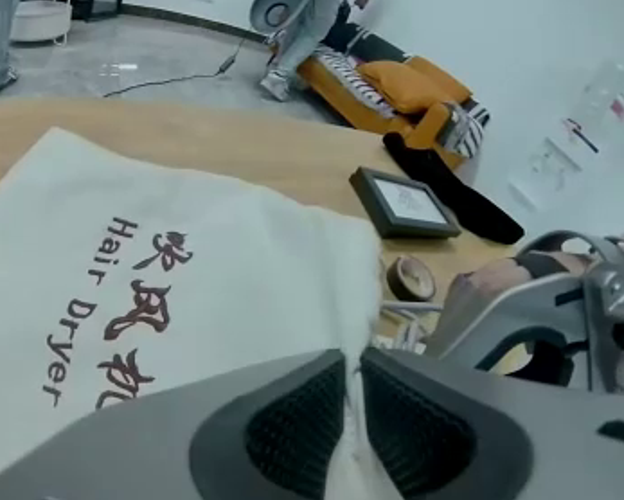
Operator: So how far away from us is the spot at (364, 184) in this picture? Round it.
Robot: About 35 cm.
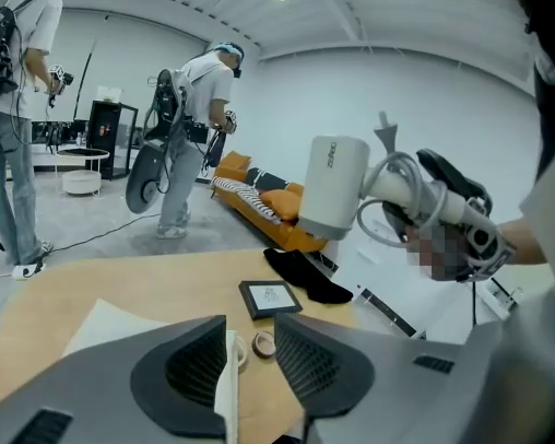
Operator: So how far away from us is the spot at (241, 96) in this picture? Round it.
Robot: About 267 cm.
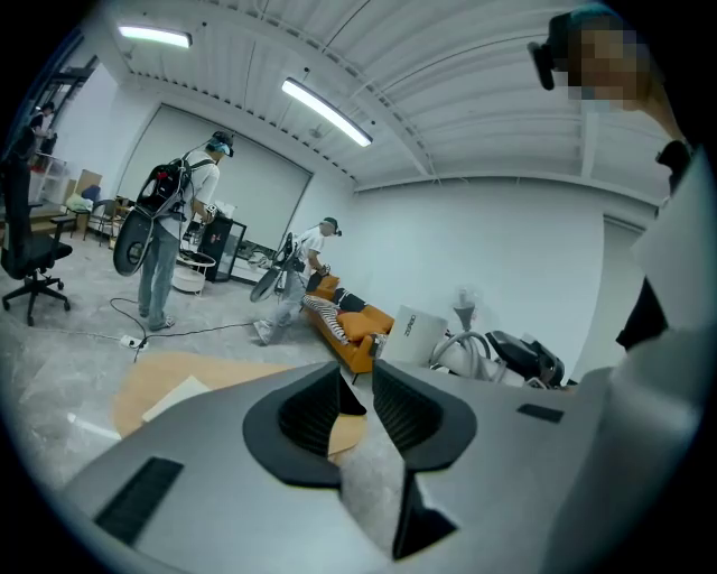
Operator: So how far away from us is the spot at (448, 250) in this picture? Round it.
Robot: About 184 cm.
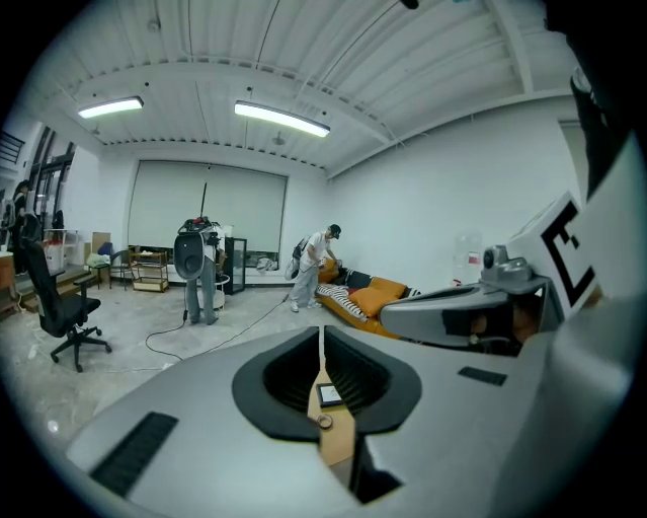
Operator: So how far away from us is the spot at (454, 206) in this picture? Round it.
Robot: About 134 cm.
